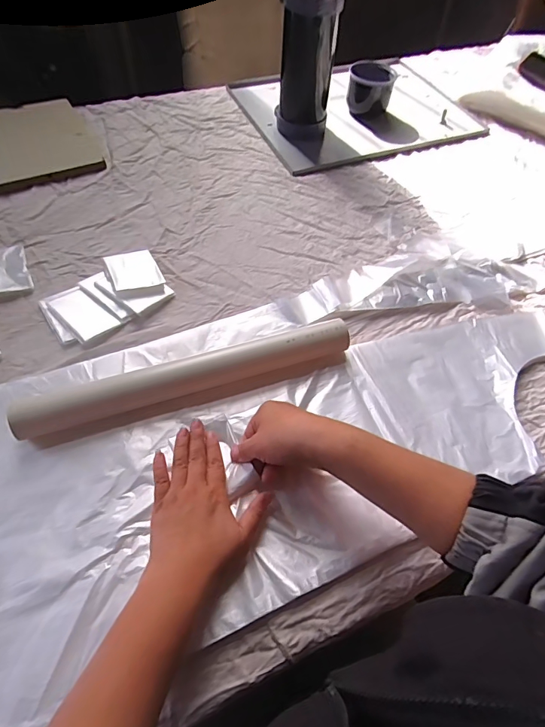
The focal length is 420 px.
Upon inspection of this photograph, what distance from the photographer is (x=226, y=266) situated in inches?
23.43

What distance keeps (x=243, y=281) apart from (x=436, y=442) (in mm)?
316

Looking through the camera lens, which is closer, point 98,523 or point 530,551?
point 530,551

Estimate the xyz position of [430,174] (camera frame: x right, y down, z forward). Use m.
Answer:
(0.275, -0.330, 0.738)

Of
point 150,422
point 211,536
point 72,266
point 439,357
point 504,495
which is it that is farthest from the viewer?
point 72,266

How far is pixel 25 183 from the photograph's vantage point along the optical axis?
0.67m

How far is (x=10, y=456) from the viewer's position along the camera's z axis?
41.4 centimetres

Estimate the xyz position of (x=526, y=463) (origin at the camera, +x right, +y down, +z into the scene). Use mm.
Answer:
(261, 102, 434)

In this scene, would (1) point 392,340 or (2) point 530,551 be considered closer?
(2) point 530,551

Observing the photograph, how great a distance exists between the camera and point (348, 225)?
654mm

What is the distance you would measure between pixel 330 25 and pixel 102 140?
42.0cm

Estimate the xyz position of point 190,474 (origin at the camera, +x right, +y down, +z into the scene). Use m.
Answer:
(-0.078, 0.105, 0.398)

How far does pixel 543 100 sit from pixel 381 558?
87.9cm

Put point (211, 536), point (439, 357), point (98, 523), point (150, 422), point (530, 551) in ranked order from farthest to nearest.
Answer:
point (439, 357)
point (150, 422)
point (98, 523)
point (211, 536)
point (530, 551)

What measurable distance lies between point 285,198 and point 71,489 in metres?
0.53

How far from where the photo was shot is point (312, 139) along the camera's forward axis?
0.80 metres

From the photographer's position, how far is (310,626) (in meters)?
0.36

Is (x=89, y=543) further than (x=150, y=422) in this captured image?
No

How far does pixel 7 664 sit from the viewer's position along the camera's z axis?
32.7 cm

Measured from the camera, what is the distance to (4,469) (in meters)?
0.41

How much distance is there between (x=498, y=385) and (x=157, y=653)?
429mm

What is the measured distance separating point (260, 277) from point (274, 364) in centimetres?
16.1

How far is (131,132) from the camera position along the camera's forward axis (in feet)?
2.51
